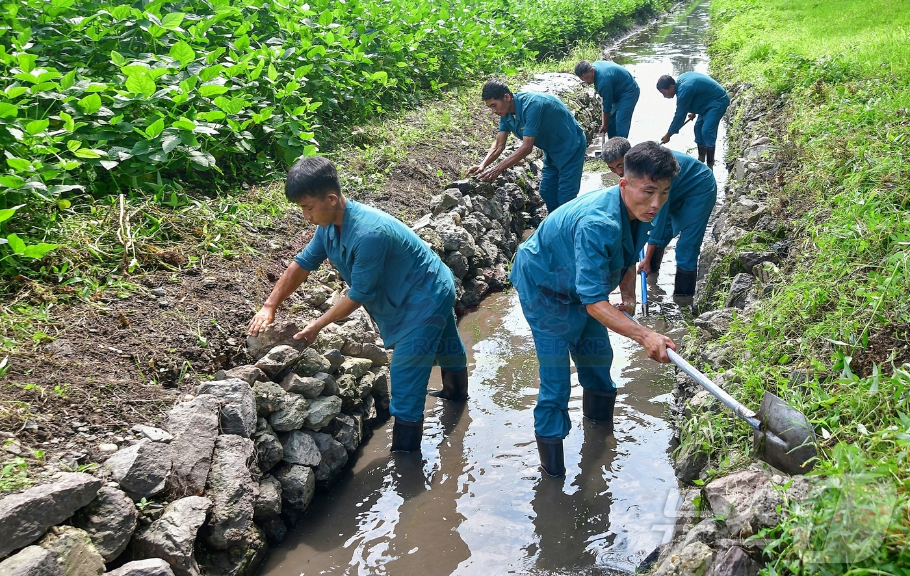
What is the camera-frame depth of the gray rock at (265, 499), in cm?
344.3
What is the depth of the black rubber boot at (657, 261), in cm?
578.1
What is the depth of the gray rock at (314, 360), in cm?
407.8
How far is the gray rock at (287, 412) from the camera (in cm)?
378.9
